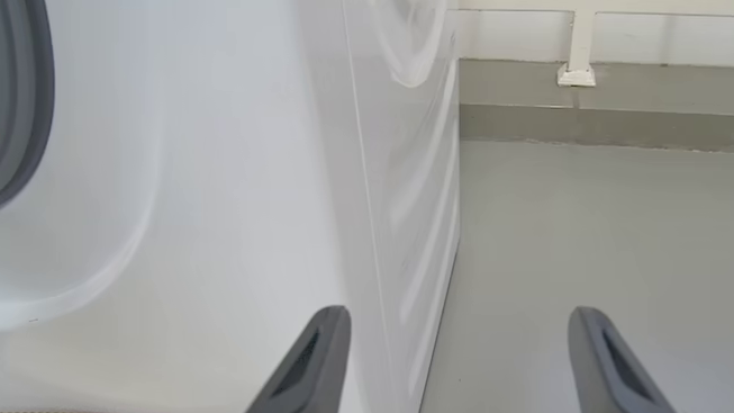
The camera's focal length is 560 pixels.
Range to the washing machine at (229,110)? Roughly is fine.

approximately 25 centimeters

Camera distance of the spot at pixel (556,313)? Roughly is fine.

approximately 67 centimeters

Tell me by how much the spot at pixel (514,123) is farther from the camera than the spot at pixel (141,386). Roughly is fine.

approximately 64 centimeters

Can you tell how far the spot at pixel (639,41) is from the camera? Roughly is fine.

approximately 109 centimeters

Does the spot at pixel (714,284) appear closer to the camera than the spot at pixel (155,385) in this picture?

no

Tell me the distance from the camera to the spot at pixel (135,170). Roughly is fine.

approximately 30 centimeters

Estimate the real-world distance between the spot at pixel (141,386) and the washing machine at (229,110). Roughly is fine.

approximately 23 centimeters

